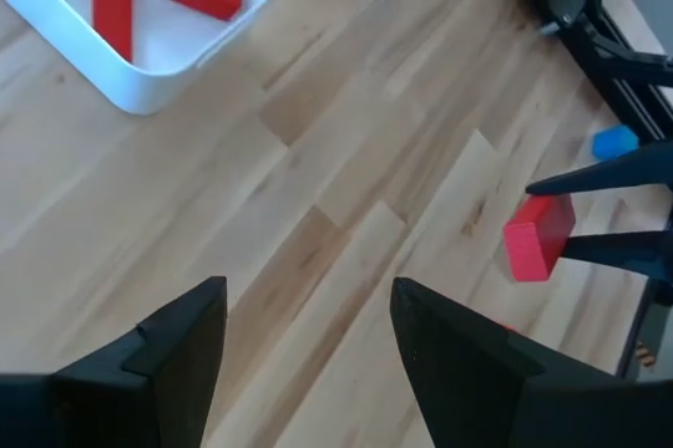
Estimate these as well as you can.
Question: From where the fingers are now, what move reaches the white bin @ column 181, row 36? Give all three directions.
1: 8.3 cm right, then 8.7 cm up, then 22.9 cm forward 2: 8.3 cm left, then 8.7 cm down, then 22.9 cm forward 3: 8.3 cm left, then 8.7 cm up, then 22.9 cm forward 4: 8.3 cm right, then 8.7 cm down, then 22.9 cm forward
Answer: 3: 8.3 cm left, then 8.7 cm up, then 22.9 cm forward

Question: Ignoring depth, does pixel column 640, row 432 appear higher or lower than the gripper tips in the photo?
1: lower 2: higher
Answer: 1: lower

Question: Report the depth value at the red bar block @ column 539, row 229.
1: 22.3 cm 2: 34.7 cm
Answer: 1: 22.3 cm

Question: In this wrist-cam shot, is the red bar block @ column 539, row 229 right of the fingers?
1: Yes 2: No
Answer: 1: Yes

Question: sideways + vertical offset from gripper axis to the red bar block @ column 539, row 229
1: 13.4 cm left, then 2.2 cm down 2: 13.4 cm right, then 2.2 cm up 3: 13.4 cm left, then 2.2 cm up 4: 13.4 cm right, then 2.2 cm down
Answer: 4: 13.4 cm right, then 2.2 cm down

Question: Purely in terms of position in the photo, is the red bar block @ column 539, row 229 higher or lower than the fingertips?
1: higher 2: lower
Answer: 1: higher

